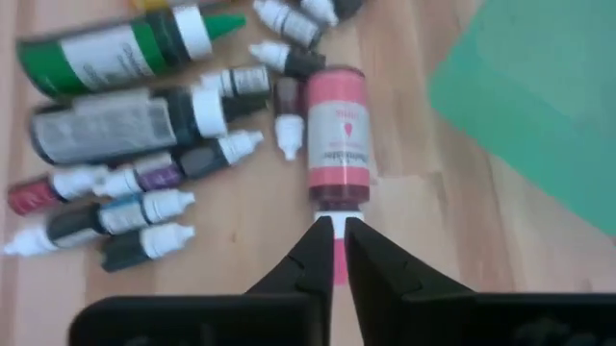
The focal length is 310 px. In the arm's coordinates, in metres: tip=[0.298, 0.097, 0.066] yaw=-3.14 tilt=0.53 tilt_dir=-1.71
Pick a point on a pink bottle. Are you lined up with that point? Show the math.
Pink bottle: pixel (338, 139)
Where the gripper would land: (314, 226)
Gap right in the picture ≈ 0.010 m
Gap up in the picture ≈ 0.047 m
Picture right, in the arm's axes = (cos(yaw), sin(yaw)) = (cos(-3.14), sin(-3.14)) = (-1.000, -0.002)
Picture up, in the arm's axes = (-sin(yaw), cos(yaw)) = (0.002, -1.000)
Move = gap right × picture right + gap up × picture up = 0.010 × (-1.000, -0.002) + 0.047 × (0.002, -1.000) = (-0.010, -0.047) m
New position = tip + move = (0.298, 0.097) + (-0.010, -0.047) = (0.288, 0.050) m
Distance to move = √((-0.010)² + (-0.047)²) = 0.048 m
Lined up (within 0.02 m)? 0.048 ≥ 0.02, so no
